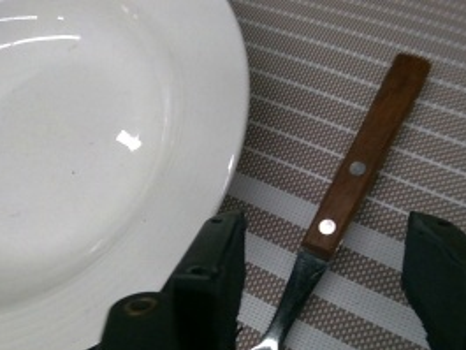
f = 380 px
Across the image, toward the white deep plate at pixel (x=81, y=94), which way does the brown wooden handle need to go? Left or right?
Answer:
left
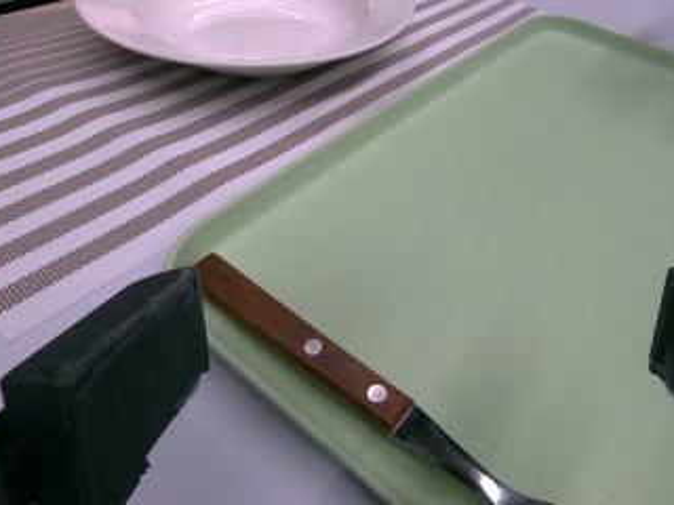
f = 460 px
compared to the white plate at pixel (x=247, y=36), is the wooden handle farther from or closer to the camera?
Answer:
closer
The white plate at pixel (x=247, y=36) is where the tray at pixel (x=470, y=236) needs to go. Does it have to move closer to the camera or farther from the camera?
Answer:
farther
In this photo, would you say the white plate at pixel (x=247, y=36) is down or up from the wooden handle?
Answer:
up
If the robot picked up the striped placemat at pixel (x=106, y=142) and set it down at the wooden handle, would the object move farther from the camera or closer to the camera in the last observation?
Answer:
closer
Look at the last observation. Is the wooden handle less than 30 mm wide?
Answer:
yes
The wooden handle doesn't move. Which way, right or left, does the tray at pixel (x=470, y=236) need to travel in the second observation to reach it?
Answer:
left
